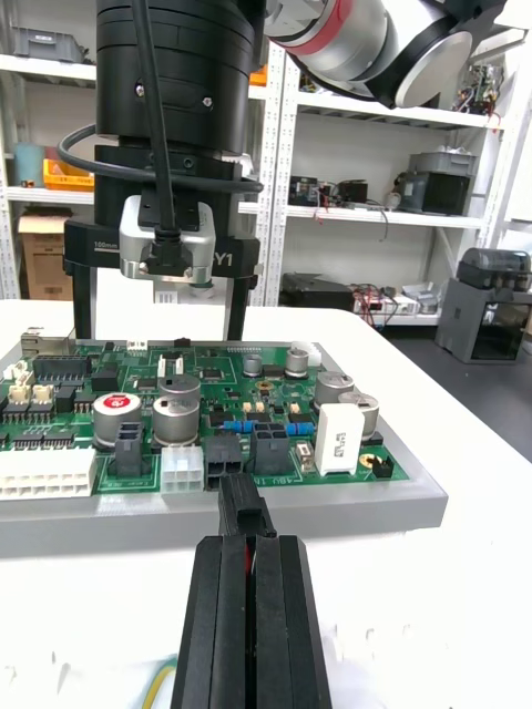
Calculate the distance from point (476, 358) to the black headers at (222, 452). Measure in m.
2.82

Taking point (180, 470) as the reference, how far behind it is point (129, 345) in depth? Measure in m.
0.12

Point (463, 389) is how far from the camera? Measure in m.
2.28

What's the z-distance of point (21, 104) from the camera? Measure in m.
2.30

